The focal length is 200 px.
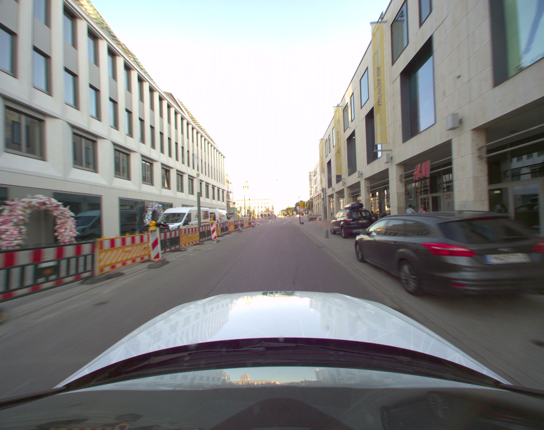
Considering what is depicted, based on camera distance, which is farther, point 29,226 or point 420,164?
point 420,164

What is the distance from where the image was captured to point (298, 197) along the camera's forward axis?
108 feet

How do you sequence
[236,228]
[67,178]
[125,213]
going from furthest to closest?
1. [236,228]
2. [125,213]
3. [67,178]

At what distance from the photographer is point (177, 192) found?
21153 millimetres

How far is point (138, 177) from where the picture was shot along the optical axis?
15.3 metres

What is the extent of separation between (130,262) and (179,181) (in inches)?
692

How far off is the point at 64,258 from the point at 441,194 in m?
17.9

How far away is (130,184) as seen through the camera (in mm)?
14719

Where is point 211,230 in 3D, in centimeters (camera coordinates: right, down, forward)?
(-407, 106, 1295)

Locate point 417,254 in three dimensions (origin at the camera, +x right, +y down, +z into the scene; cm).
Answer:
(246, 70, 354)

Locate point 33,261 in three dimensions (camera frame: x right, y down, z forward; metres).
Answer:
(-4.78, 0.94, 4.02)

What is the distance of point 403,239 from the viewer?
3.99 meters

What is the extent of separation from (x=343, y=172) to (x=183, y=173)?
17950 millimetres

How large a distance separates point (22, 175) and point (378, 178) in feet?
70.5

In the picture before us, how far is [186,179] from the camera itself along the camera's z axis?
23.0 meters

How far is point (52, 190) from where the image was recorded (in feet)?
31.5

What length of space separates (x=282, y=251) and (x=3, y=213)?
36.8 ft

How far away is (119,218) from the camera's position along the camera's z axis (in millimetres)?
13393

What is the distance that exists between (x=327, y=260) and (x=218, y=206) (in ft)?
96.0

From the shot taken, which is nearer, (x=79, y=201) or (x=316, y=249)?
(x=316, y=249)

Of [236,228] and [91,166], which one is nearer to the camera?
[91,166]

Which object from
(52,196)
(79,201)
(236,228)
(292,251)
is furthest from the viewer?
(79,201)

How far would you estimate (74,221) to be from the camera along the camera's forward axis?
1007 cm
